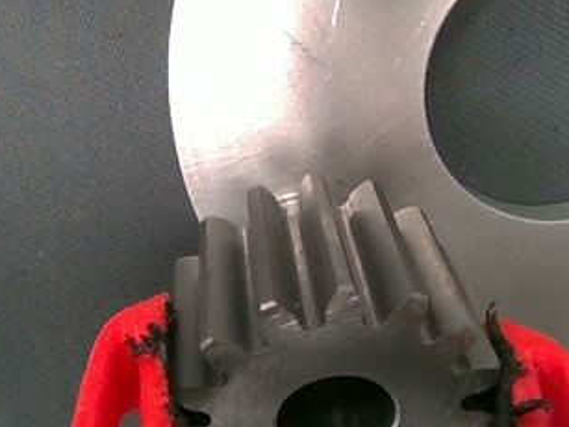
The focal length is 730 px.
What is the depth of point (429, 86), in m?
0.132
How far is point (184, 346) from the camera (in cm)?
8.7
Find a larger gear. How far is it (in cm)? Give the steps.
Pixel: (330, 359)
Edges: (177, 348), (488, 348)
Apparent span = 488 - 177 = 311 px
Actual span ≈ 3.7 cm
Depth = focal length × actual span / apparent span = 730 × 3.7 / 311 = 8.7 cm
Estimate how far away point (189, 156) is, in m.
0.129
